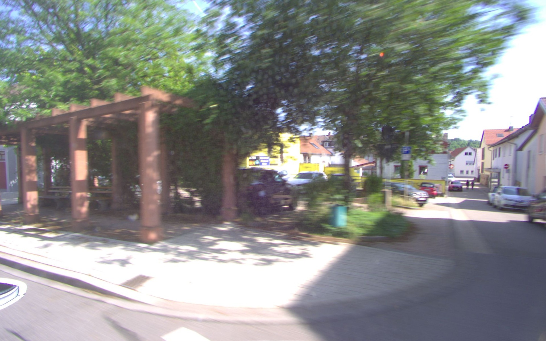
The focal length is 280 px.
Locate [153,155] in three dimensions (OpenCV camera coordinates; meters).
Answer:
(-3.95, -0.66, 9.21)

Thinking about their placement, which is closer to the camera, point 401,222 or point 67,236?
point 67,236

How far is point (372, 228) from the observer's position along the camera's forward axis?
7455 mm

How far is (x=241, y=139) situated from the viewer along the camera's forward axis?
7.21 metres

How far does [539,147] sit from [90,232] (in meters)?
27.5

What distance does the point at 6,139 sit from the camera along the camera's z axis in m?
11.8

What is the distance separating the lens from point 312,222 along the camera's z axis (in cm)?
708

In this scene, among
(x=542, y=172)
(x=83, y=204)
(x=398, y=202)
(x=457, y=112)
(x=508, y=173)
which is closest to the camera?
(x=457, y=112)

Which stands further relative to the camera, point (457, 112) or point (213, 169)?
point (457, 112)

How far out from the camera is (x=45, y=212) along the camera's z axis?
10249 millimetres

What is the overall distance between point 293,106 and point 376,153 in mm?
6062

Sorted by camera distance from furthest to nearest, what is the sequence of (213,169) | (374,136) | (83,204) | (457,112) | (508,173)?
1. (508,173)
2. (83,204)
3. (374,136)
4. (457,112)
5. (213,169)

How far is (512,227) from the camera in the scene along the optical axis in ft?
33.6

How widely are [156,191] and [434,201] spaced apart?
24.8 m

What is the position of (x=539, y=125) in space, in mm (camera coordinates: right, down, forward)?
(19044, -3490, 20004)

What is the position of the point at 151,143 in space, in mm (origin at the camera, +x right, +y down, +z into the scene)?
(-4003, -1034, 9191)

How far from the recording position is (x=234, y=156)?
750 cm

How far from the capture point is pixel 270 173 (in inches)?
857

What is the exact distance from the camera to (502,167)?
104 ft

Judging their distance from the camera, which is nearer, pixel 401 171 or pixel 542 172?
pixel 542 172

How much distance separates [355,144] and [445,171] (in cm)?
2199

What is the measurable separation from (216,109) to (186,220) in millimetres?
3111

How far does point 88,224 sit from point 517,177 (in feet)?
110
